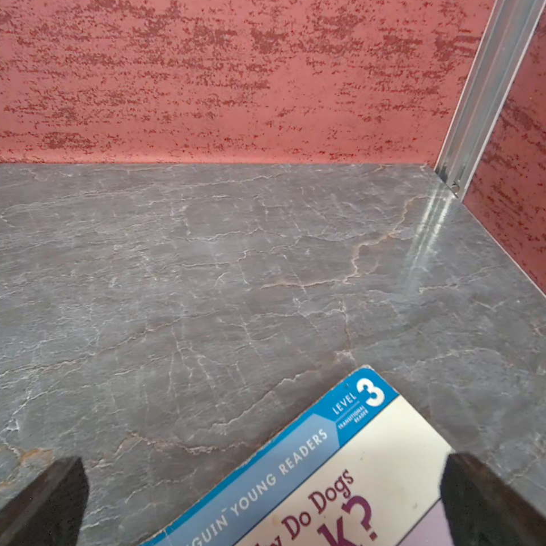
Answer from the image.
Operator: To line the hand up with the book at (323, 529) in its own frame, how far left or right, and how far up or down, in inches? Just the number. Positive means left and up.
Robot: (-1.1, -3.2)
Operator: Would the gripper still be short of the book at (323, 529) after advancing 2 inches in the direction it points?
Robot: no
